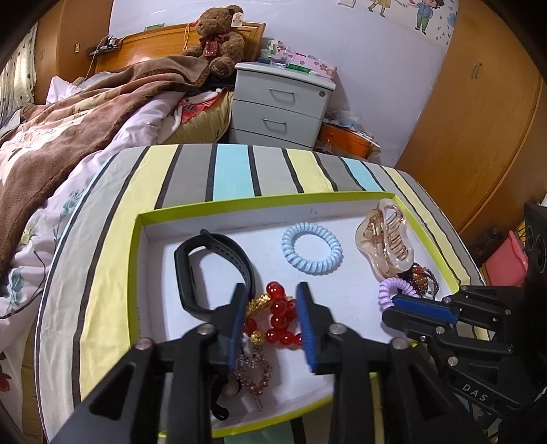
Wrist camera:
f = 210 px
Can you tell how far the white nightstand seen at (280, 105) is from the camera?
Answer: 73.7 centimeters.
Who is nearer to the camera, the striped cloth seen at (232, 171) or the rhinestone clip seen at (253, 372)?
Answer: The rhinestone clip.
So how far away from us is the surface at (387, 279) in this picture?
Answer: 16.2 centimeters.
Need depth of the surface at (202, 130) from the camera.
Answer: 67.6 centimeters.
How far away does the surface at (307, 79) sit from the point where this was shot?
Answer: 63.4 centimeters.
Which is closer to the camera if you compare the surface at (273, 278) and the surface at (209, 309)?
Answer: The surface at (209, 309).
